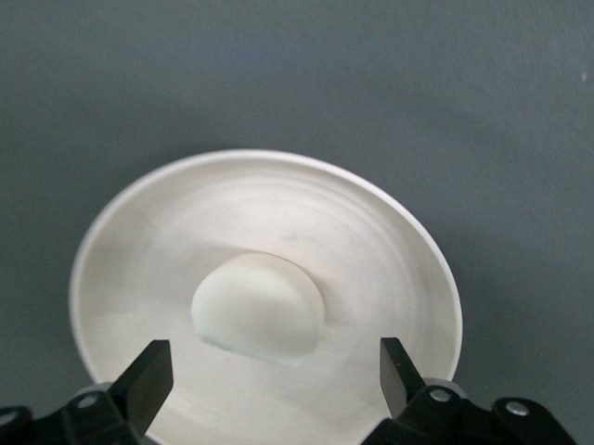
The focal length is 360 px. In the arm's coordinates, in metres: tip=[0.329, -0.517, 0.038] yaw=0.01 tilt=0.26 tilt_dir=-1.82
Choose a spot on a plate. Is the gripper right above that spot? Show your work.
Plate: pixel (390, 241)
Spot straight below the gripper: (283, 328)
Gap right in the picture ≈ 0.054 m
Gap up in the picture ≈ 0.045 m
Picture right, in the arm's axes = (cos(yaw), sin(yaw)) = (cos(0.01), sin(0.01)) = (1.000, 0.010)
Picture up, in the arm's axes = (-sin(yaw), cos(yaw)) = (-0.010, 1.000)
Move = gap right · picture right + gap up · picture up = 0.054 · (1.000, 0.010) + 0.045 · (-0.010, 1.000) = (0.054, 0.046) m
New position = tip + move = (0.329, -0.517) + (0.054, 0.046) = (0.383, -0.471) m
Length of the move = √(0.054² + 0.046²) = 0.071 m
Lined up (within 0.02 m)? 0.071 ≥ 0.02, so no
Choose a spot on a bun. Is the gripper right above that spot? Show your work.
Bun: pixel (258, 309)
Spot straight below the gripper: (283, 328)
Gap right in the picture ≈ -0.013 m
Gap up in the picture ≈ 0.011 m
Picture right, in the arm's axes = (cos(yaw), sin(yaw)) = (cos(0.01), sin(0.01)) = (1.000, 0.010)
Picture up, in the arm's axes = (-sin(yaw), cos(yaw)) = (-0.010, 1.000)
Move = gap right · picture right + gap up · picture up = -0.013 · (1.000, 0.010) + 0.011 · (-0.010, 1.000) = (-0.013, 0.011) m
New position = tip + move = (0.329, -0.517) + (-0.013, 0.011) = (0.316, -0.506) m
Length of the move = √((-0.013)² + 0.011²) = 0.017 m
Lined up (within 0.02 m)? 0.017 < 0.02, so yes
